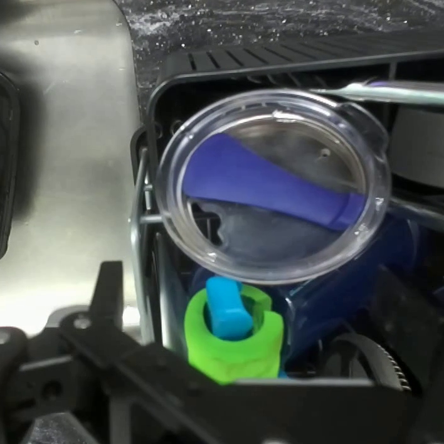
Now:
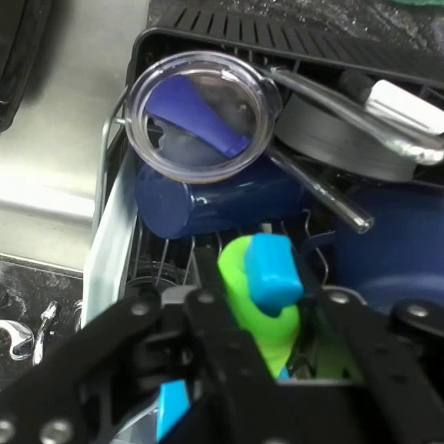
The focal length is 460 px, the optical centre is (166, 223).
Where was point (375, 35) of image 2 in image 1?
[419, 25]
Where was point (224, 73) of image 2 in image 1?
[277, 114]
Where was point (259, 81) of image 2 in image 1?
[335, 110]
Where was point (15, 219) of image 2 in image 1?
hidden
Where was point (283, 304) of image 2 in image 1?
moved
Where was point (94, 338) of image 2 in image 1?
on the gripper
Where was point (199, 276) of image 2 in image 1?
on the gripper
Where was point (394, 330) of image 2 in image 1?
on the gripper
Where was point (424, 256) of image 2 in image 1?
out of view
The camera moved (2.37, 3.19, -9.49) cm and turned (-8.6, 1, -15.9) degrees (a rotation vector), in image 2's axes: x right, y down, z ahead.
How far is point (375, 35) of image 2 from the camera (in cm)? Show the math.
In image 1: (419, 25)
Lens distortion: small
Corrected for the turn = (419, 25) rotated by (8.6, -1, 15.9) degrees = (482, 24)
Parallax in x = 482 - 375 = 107 px
Pixels from centre = 482 - 166 = 316 px
Depth = (focal length * move right - pixels from centre * move ahead) / parallax = (460 * 2.37 - 316 * (-9.49)) / 107 = (1090.2 - (-2998.84)) / 107 = 4089.04 / 107 = 38.2 cm
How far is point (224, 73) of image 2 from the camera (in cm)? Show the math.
In image 1: (277, 114)
Lens distortion: small
Corrected for the turn = (277, 114) rotated by (8.6, -1, 15.9) degrees = (309, 75)
Parallax in x = 309 - 224 = 85 px
Pixels from centre = 309 - 166 = 143 px
Depth = (focal length * move right - pixels from centre * move ahead) / parallax = (460 * 2.37 - 143 * (-9.49)) / 85 = (1090.2 - (-1357.07)) / 85 = 2447.27 / 85 = 28.8 cm
